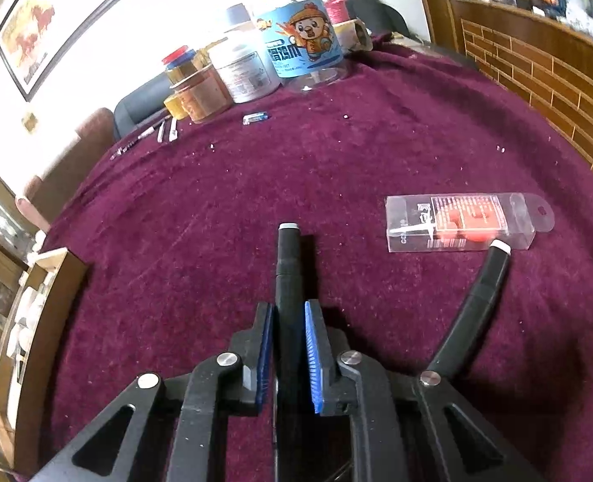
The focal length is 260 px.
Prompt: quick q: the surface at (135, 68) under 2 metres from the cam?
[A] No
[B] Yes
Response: [B] Yes

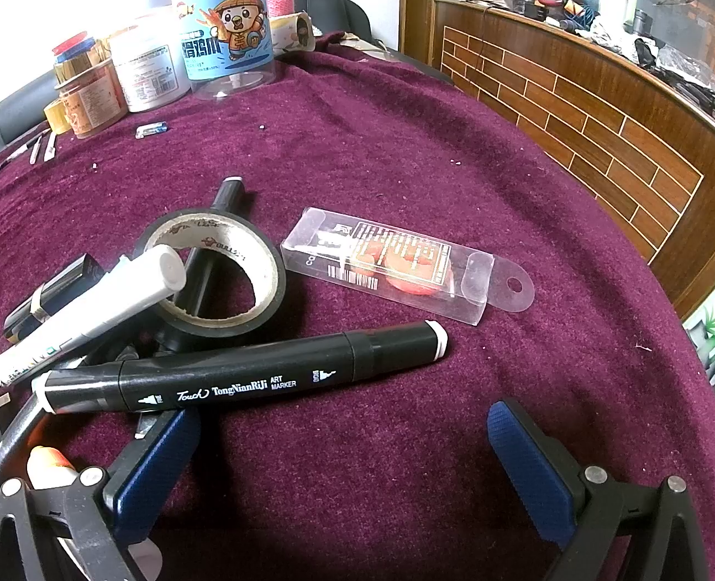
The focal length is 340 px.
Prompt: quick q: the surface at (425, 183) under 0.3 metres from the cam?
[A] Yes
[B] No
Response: [A] Yes

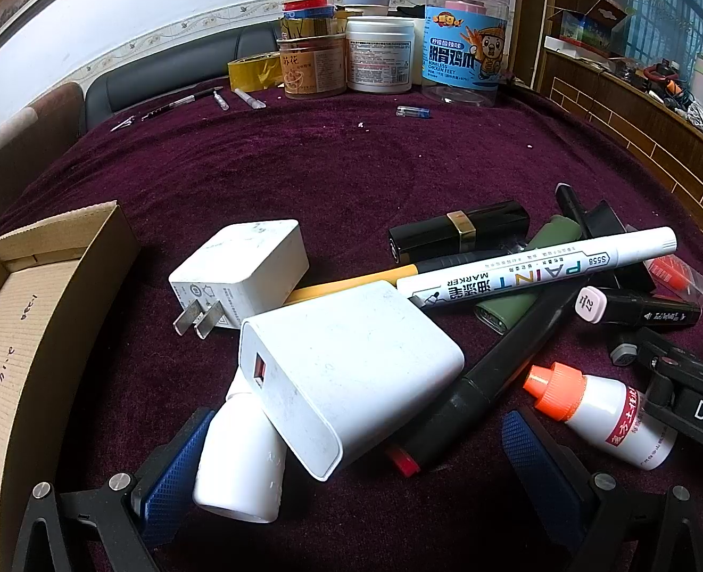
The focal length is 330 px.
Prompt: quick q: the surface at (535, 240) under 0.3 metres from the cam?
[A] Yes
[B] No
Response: [A] Yes

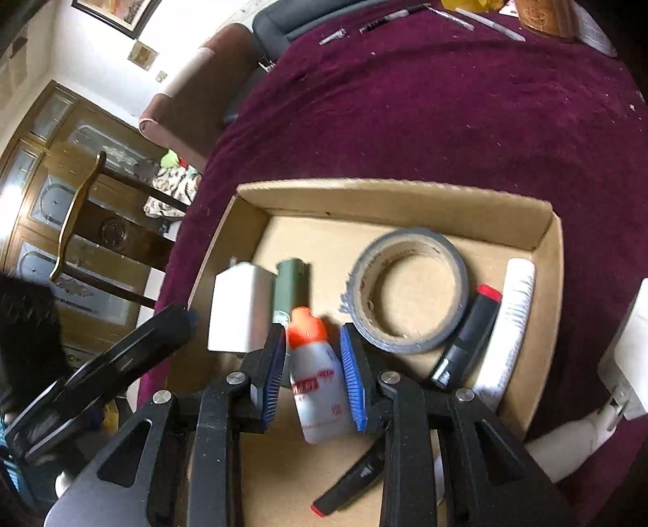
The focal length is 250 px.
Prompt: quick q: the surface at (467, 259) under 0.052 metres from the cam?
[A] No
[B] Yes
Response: [A] No

